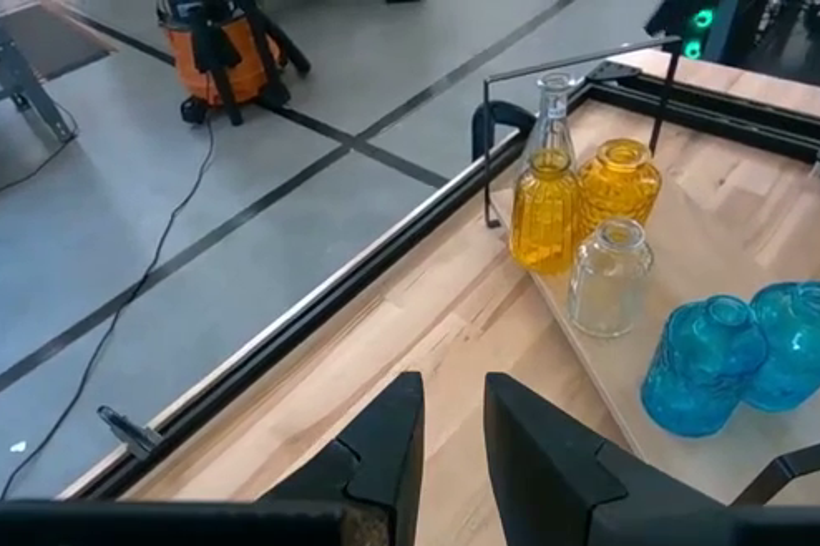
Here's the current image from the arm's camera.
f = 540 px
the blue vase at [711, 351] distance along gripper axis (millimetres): 209
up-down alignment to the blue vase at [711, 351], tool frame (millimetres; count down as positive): 87
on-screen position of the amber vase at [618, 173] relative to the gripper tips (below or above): above
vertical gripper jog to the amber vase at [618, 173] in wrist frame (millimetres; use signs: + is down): -3
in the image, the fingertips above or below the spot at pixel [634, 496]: above
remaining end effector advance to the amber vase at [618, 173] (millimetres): 378
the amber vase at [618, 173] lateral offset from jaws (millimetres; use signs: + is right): 168
